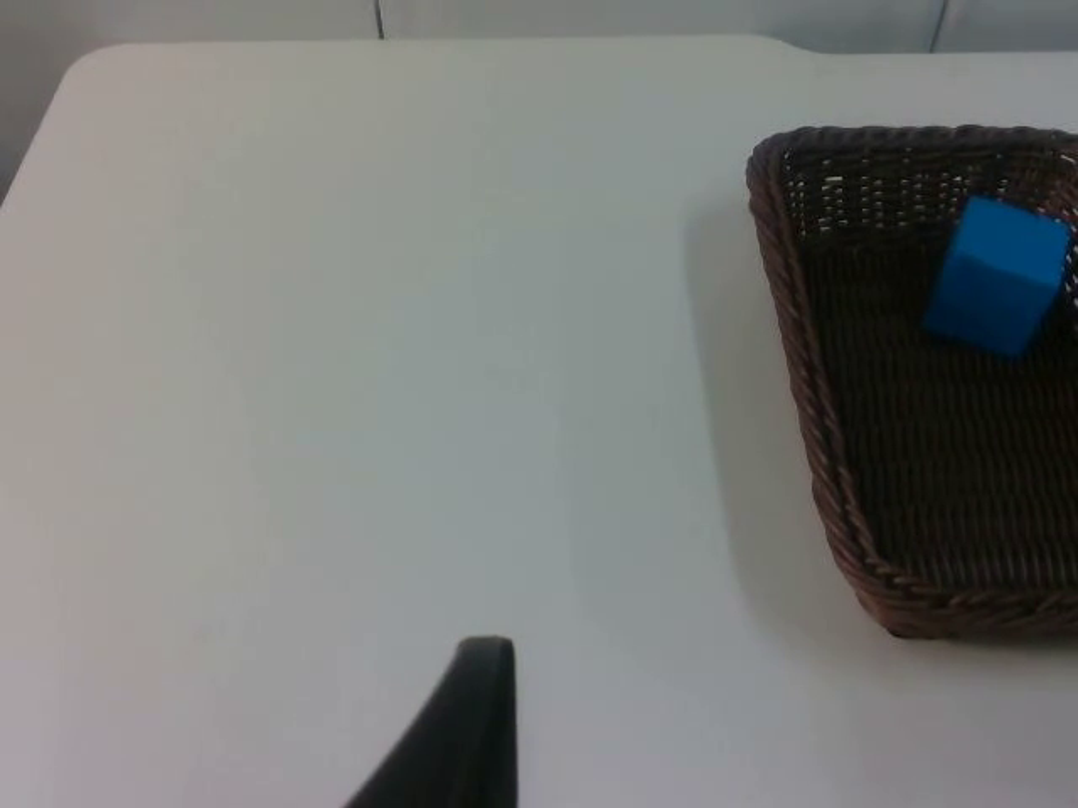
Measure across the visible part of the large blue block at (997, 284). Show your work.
Real span ≈ 7.0 cm
Endpoints: (977, 347), (1023, 210)
Apparent span = √((1023 − 977)² + (347 − 210)²) = 145 px
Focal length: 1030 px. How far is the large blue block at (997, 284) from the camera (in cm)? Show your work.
Depth = focal length × real span / apparent span = 1030 × 7.0 / 145 = 49.7 cm
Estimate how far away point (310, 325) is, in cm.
55.5
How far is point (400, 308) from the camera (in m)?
0.564
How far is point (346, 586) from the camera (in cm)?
45.2
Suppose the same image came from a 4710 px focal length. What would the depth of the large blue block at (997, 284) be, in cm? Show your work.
Depth = focal length × real span / apparent span = 4710 × 7.0 / 145 = 227.4 cm
